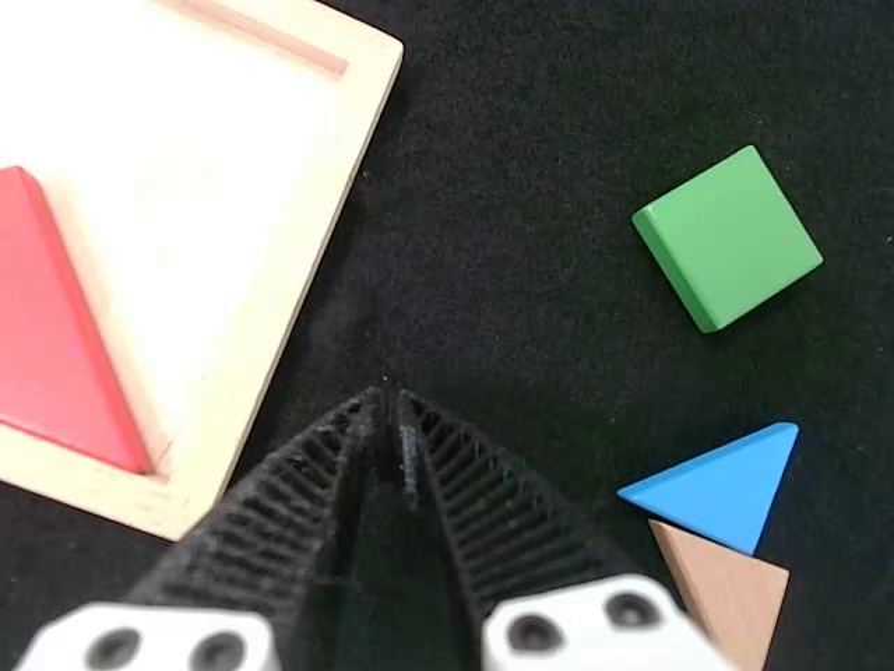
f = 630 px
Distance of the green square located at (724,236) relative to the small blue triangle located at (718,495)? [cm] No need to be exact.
6 cm
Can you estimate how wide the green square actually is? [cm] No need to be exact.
4 cm
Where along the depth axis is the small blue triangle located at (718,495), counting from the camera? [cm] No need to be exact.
15 cm
